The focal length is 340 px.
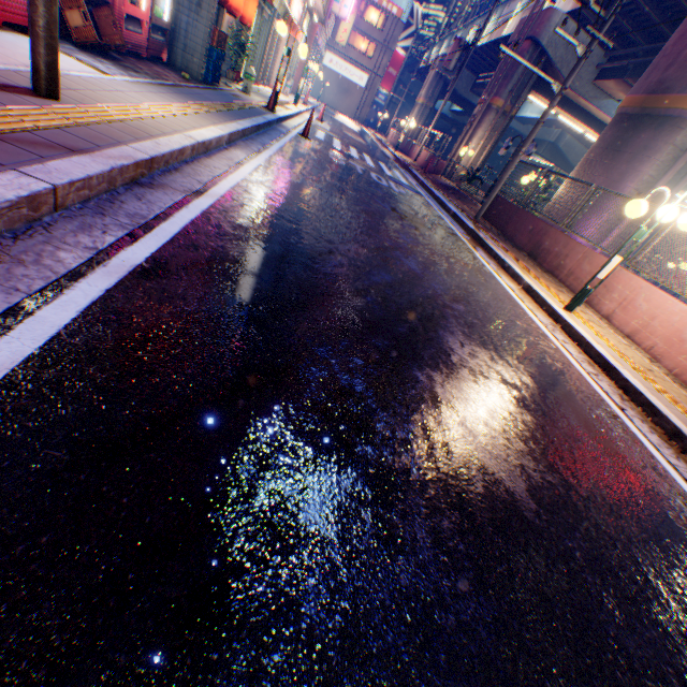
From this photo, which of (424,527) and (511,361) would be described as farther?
(511,361)

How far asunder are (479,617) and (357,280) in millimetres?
2955

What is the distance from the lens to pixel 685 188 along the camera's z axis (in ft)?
78.1

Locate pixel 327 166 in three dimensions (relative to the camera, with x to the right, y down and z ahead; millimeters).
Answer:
(-393, -4462, 8680)

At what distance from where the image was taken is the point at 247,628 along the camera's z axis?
1089mm

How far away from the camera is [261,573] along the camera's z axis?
1221 millimetres

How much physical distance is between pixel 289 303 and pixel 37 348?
1566mm

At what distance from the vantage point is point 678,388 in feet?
18.1

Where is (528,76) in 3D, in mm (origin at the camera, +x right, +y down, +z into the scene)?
(10470, -15082, 19422)

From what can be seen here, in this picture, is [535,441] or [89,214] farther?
[535,441]

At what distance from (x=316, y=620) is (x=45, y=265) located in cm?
219

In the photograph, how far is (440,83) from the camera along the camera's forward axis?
3697 centimetres

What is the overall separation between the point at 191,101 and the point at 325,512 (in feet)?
25.1

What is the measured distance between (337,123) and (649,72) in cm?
2013

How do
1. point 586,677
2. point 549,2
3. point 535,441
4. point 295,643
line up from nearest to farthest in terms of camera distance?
point 295,643 → point 586,677 → point 535,441 → point 549,2

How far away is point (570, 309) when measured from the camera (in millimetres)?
6363

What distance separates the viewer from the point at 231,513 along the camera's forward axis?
133 cm

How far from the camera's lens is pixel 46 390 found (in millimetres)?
1390

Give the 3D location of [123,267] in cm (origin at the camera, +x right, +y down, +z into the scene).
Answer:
(-140, -48, 219)

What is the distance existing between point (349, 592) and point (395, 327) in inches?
89.0

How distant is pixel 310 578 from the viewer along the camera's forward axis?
1279 millimetres

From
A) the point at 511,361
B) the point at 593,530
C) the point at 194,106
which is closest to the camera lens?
the point at 593,530

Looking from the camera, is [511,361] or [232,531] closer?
[232,531]
